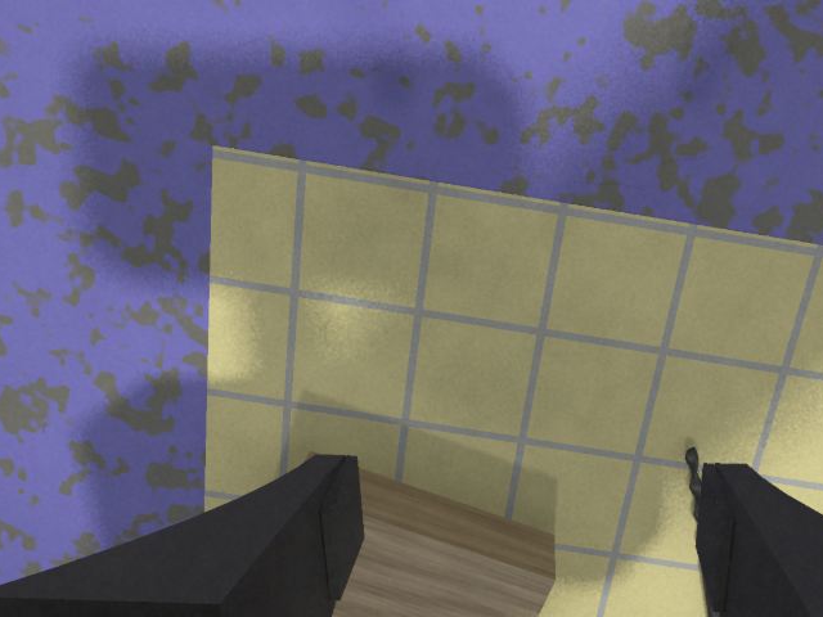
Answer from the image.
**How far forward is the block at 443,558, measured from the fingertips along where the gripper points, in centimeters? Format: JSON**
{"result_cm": 4.2}

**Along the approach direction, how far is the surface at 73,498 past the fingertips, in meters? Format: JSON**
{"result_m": 0.058}

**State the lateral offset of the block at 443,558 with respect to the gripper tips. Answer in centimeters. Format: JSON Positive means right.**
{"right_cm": -2.1}

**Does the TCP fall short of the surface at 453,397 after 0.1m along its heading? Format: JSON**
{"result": false}

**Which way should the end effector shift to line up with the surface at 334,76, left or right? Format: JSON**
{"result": "left"}

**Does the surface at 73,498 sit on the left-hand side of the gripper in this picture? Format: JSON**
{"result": true}

